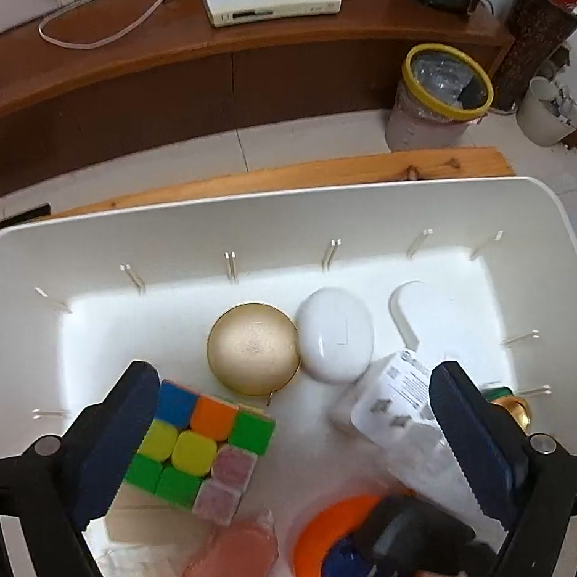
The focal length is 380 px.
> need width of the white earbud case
I'd estimate 4.4 cm.
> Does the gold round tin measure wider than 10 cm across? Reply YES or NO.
NO.
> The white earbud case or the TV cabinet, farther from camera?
It's the TV cabinet.
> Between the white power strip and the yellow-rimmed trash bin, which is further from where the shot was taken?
I think the yellow-rimmed trash bin.
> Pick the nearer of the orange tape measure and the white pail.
The orange tape measure is nearer.
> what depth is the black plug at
Estimated at 13.3 cm.
